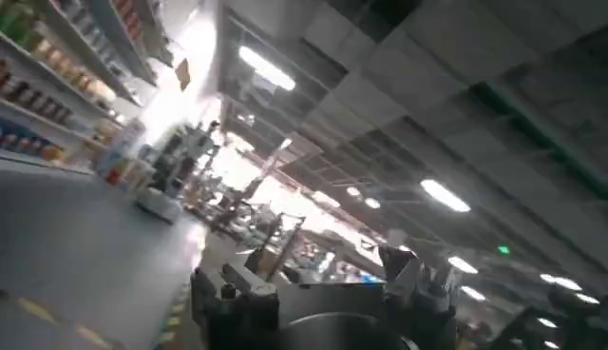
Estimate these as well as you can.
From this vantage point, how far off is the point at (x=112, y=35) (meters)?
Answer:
2.855 m.
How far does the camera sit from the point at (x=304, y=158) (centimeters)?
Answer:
994.9 cm.
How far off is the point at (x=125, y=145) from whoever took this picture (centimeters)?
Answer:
499.2 cm.
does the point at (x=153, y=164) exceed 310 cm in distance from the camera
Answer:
Yes.
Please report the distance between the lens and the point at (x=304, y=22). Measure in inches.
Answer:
201.2 in.
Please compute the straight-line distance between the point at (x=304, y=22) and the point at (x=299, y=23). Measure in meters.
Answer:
0.121 m.
